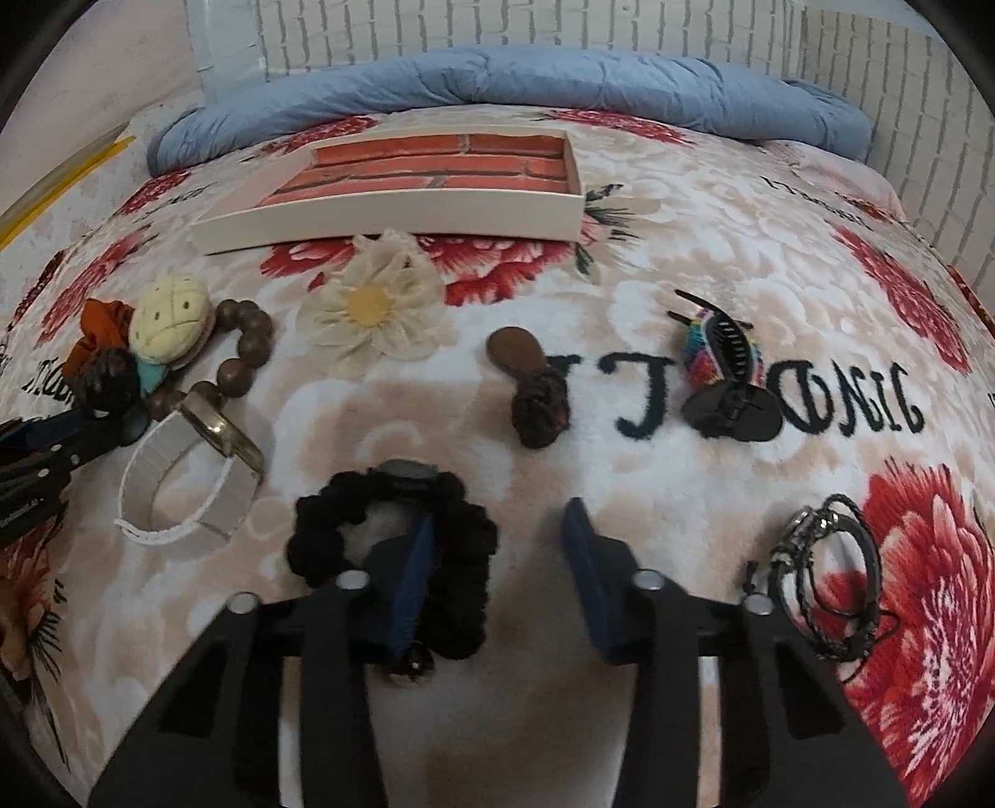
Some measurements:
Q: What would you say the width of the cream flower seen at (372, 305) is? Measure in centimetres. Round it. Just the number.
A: 2
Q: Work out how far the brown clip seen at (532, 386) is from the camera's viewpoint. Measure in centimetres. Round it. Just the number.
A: 13
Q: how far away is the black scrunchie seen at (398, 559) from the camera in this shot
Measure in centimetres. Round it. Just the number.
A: 9
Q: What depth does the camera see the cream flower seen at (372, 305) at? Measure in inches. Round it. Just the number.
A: 6
